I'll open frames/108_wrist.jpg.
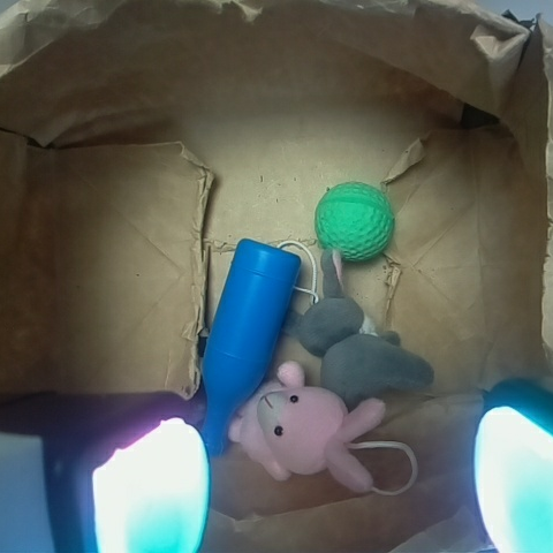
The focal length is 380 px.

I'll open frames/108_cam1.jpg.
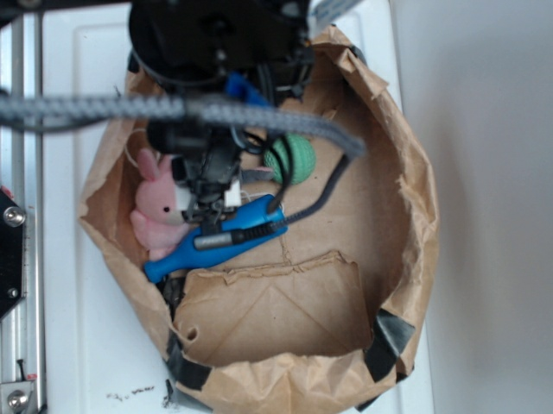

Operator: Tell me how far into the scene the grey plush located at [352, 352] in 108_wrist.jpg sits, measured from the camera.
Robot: ~0.180 metres
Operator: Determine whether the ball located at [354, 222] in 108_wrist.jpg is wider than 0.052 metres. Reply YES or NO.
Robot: NO
